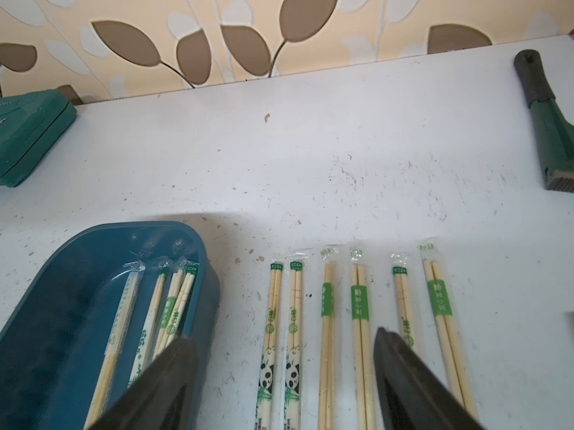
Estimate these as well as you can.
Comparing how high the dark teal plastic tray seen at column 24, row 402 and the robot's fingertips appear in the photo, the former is lower.
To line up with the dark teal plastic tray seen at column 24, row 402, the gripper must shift left.
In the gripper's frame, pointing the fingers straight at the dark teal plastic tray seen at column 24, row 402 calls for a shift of 22 cm left and 15 cm down.
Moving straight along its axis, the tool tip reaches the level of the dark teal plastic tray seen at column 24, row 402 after 7 cm.
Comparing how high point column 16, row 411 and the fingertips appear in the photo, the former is lower.
